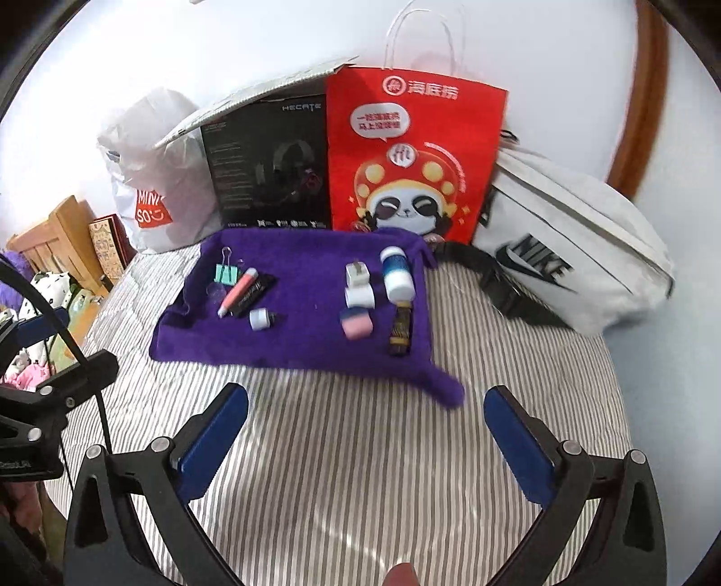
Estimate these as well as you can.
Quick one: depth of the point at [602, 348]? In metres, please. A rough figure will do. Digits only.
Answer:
0.32
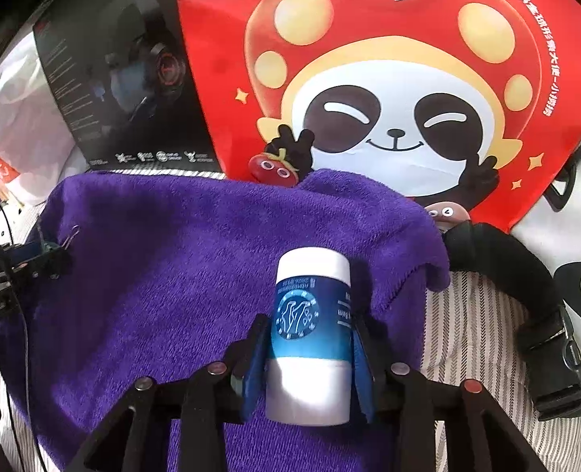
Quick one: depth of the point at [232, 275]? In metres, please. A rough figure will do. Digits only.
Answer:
0.14
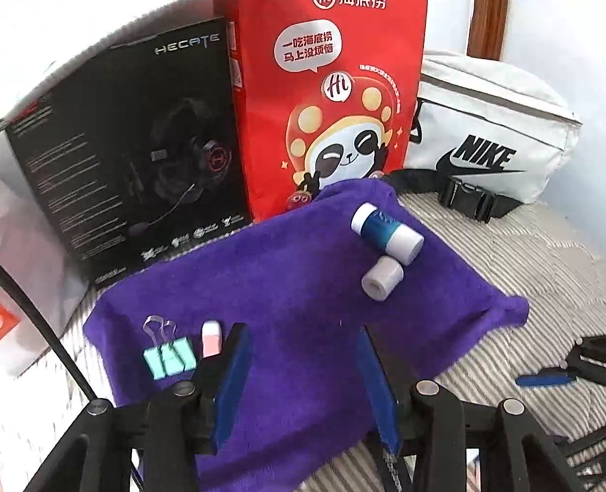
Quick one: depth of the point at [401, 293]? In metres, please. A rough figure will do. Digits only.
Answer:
0.29
